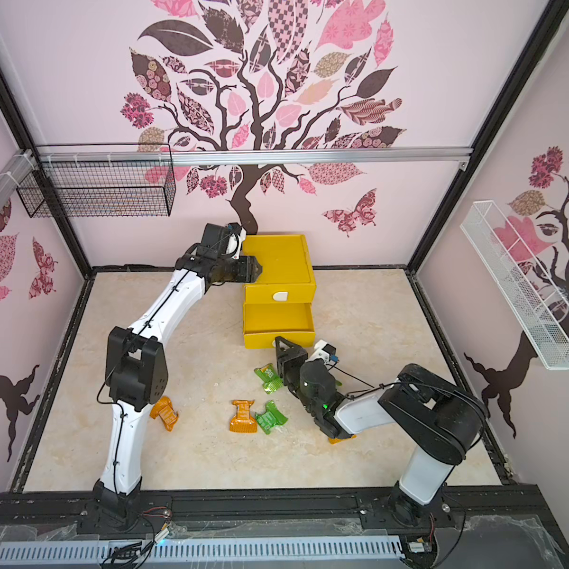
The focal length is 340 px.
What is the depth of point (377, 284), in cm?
119.3
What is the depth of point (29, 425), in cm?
93.0
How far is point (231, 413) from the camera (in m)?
0.898
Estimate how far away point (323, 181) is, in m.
1.041
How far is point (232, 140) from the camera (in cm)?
94.5
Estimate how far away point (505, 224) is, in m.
0.857
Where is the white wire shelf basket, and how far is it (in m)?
(505, 264), 0.858 m
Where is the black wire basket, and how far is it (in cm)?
(47, 189), 99.7 cm
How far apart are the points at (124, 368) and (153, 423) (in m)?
0.355
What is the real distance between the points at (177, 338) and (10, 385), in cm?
44.5
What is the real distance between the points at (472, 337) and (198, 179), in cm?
90.6
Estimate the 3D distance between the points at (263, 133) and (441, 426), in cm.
80.1
